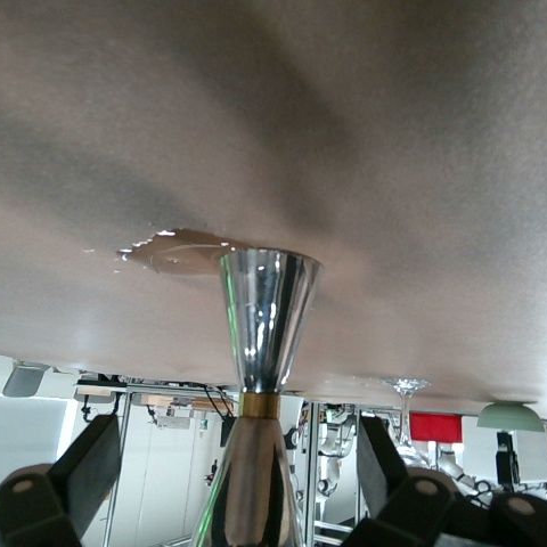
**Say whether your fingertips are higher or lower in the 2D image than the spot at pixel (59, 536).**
higher

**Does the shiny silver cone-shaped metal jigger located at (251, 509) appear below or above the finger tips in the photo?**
below

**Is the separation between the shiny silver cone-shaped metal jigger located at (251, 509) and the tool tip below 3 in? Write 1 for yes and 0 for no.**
1

